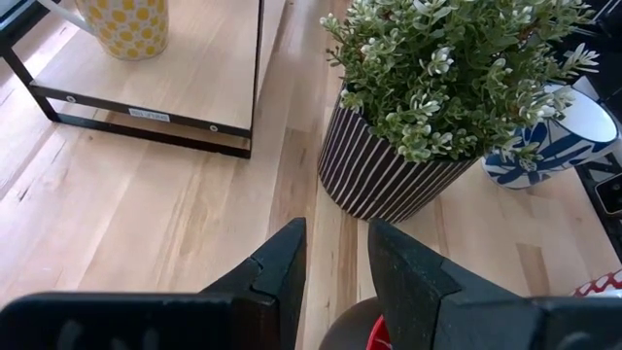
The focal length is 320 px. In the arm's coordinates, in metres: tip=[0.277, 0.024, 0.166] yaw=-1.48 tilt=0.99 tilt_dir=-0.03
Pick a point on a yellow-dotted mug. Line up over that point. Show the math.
Yellow-dotted mug: at (126, 23)
Going straight down, the gripper lands at: (287, 330)
Error right in the image ~ -0.168 m
Error up in the image ~ 0.231 m
Image right, in the arm's axes = (cos(yaw), sin(yaw)) = (cos(-1.48), sin(-1.48)) = (0.091, -0.996)
Image up, in the arm's axes = (-sin(yaw), cos(yaw)) = (0.996, 0.091)
Move = error right * image right + error up * image up = -0.168 * (0.091, -0.996) + 0.231 * (0.996, 0.091) = (0.215, 0.188) m
Target = tip + move = (0.277, 0.024) + (0.215, 0.188) = (0.492, 0.212) m
Length of the move = sqrt(0.215**2 + 0.188**2) = 0.286 m
Lined up already (within 0.02 m)? 0.286 >= 0.02, so no
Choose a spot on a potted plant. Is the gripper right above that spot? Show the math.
Potted plant: at (450, 63)
Going straight down, the gripper lands at: (287, 330)
Error right in the image ~ 0.068 m
Error up in the image ~ 0.107 m
Image right, in the arm's axes = (cos(yaw), sin(yaw)) = (cos(-1.48), sin(-1.48)) = (0.091, -0.996)
Image up, in the arm's axes = (-sin(yaw), cos(yaw)) = (0.996, 0.091)
Move = error right * image right + error up * image up = 0.068 * (0.091, -0.996) + 0.107 * (0.996, 0.091) = (0.113, -0.058) m
Target = tip + move = (0.277, 0.024) + (0.113, -0.058) = (0.390, -0.034) m
Length of the move = sqrt(0.113**2 + (-0.058)**2) = 0.127 m
Lined up (within 0.02 m)? 0.127 >= 0.02, so no
